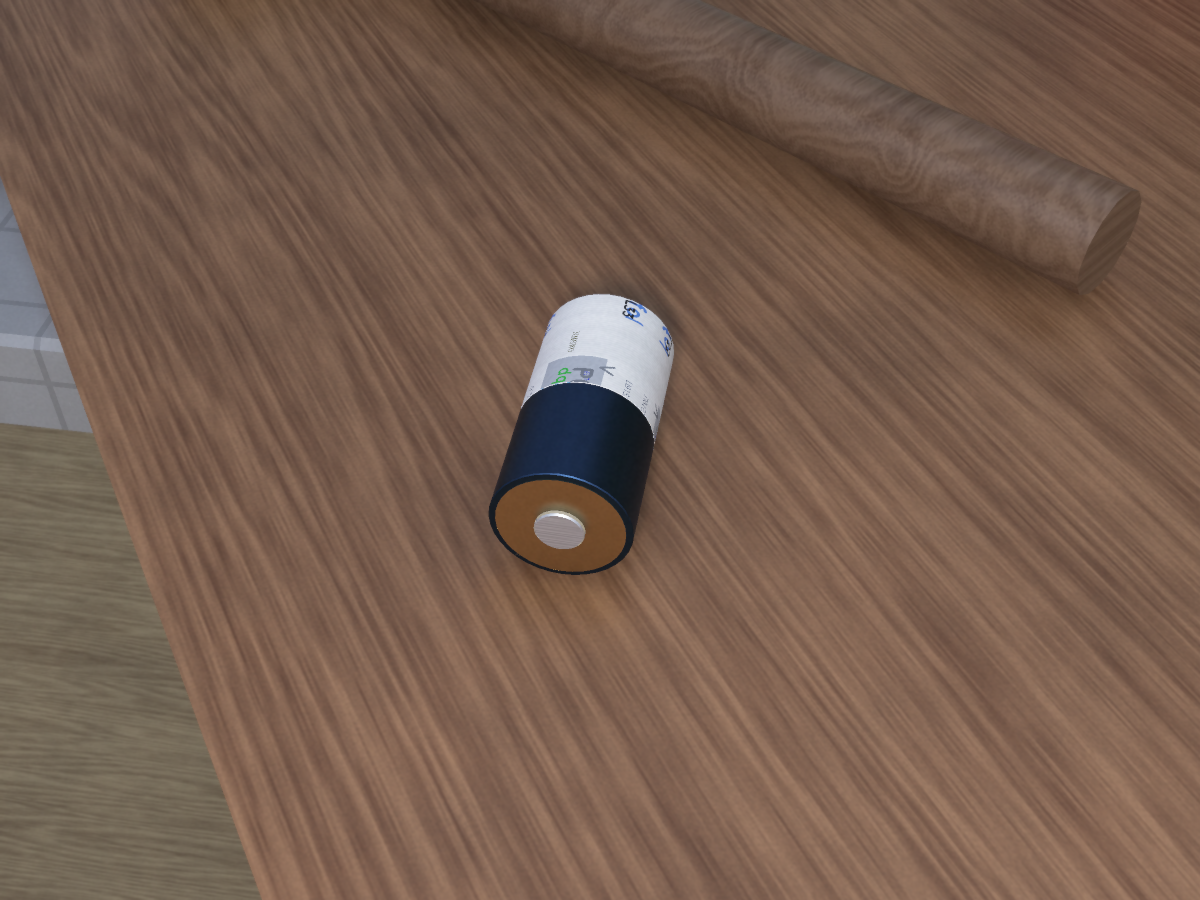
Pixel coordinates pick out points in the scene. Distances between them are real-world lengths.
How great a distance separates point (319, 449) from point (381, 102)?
130mm

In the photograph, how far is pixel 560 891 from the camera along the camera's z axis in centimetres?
21.3

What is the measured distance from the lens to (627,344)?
0.871 ft

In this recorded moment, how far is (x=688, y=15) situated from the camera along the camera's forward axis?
0.355 meters

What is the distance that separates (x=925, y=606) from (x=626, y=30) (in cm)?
18.2

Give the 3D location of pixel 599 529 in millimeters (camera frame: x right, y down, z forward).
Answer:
(0, 14, 247)

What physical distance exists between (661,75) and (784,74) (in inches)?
1.45

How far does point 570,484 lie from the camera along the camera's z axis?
240 millimetres

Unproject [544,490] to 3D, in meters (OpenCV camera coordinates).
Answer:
(-0.009, 0.007, 0.242)

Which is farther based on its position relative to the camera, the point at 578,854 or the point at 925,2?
the point at 925,2

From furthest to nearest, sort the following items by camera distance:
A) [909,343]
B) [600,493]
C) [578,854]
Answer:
[909,343]
[600,493]
[578,854]

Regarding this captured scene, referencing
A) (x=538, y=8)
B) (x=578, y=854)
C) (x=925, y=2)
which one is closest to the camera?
(x=578, y=854)

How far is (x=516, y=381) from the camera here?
0.968 ft

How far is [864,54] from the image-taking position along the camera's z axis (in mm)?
392

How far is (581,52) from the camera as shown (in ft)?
1.260

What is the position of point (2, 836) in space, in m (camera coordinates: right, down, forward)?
(-0.436, 0.282, 1.034)

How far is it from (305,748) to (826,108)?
0.192m

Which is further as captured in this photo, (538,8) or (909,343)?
(538,8)

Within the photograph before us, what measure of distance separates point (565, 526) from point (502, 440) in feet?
0.137

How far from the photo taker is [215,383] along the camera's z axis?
294 millimetres

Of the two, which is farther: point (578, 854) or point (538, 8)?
point (538, 8)

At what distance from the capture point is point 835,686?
24.0 cm

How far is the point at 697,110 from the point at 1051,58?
0.103 meters
